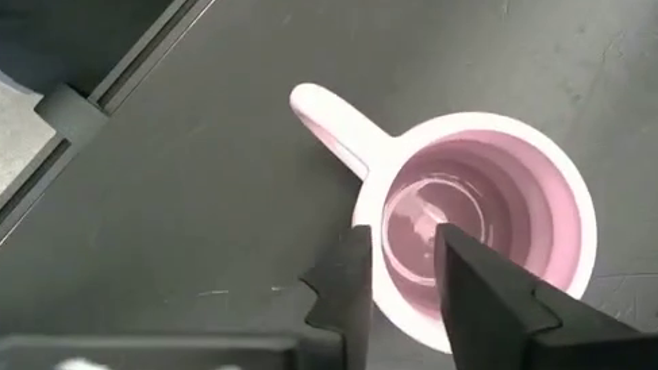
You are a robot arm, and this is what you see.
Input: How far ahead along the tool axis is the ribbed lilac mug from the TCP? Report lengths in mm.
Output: ~102 millimetres
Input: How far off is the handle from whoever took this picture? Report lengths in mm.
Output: ~163 millimetres
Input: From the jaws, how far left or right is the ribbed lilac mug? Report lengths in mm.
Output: 42 millimetres to the right
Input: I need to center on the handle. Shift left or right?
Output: left
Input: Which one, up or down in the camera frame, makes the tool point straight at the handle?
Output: up
